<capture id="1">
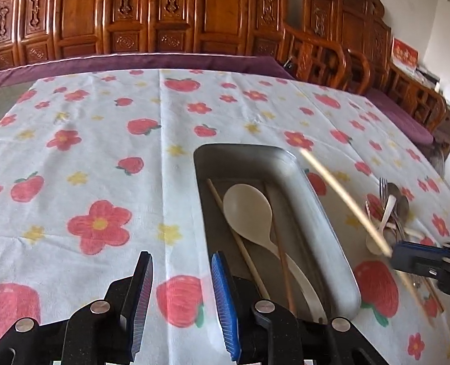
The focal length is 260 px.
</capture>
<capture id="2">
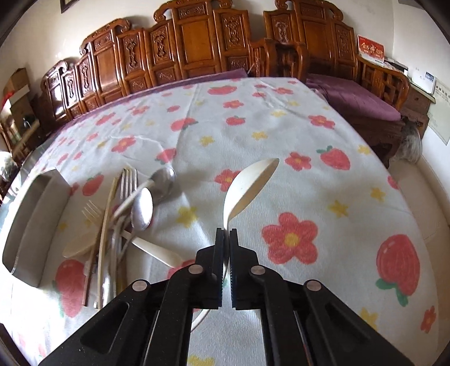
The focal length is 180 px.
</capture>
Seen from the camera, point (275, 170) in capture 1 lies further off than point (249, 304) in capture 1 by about 23.0cm.
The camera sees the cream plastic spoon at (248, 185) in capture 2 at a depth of 11.4cm.
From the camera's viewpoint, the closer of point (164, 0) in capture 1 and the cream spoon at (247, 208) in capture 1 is the cream spoon at (247, 208) in capture 1.
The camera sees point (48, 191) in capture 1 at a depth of 25.4cm.
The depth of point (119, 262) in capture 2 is 14.7cm.
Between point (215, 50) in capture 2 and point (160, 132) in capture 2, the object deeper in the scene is point (215, 50) in capture 2.
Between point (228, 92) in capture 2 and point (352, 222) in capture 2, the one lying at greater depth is point (228, 92) in capture 2.
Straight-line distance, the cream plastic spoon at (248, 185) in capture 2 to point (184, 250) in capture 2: 9.1cm.
